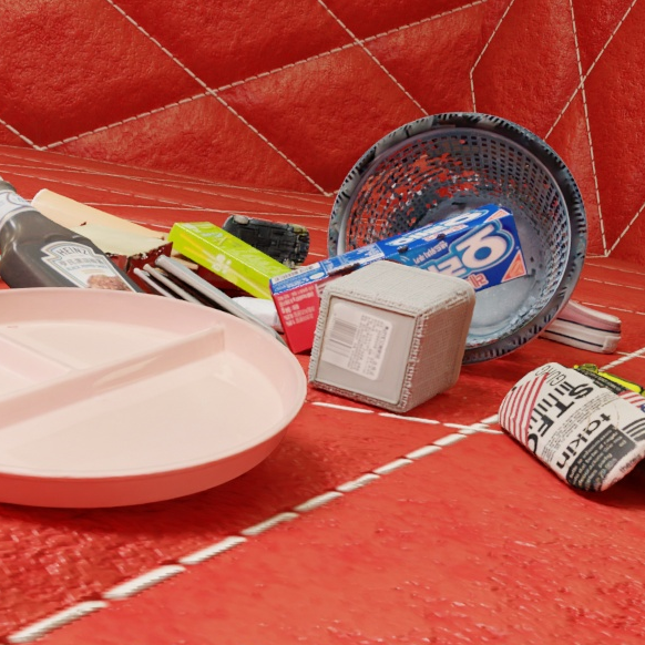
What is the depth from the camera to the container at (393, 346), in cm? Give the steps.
Edge pixels: (318, 319), (464, 352)
Actual size parallel to the image plane ≈ 11.0 cm
Apparent size = √((464 − 318)² + (352 − 319)²) = 150 px
Focal length ≈ 1020 px
Depth = focal length × actual size / apparent size = 1020 × 11.0 / 150 = 74.8 cm
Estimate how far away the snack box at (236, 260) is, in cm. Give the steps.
Edge pixels: (169, 232), (270, 292)
Actual size parallel to the image plane ≈ 11.9 cm
Apparent size = √((270 − 169)² + (292 − 232)²) = 117 px
Depth = focal length × actual size / apparent size = 1020 × 11.9 / 117 = 103.7 cm
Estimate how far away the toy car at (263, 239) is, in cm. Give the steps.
Edge pixels: (229, 216), (305, 259)
Actual size parallel to the image plane ≈ 9.7 cm
Apparent size = √((305 − 229)² + (259 − 216)²) = 87 px
Depth = focal length × actual size / apparent size = 1020 × 9.7 / 87 = 113.7 cm
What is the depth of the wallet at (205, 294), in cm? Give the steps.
Edge pixels: (135, 276), (284, 338)
Actual size parallel to the image plane ≈ 10.9 cm
Apparent size = √((284 − 135)² + (338 − 276)²) = 161 px
Depth = focal length × actual size / apparent size = 1020 × 10.9 / 161 = 69.1 cm
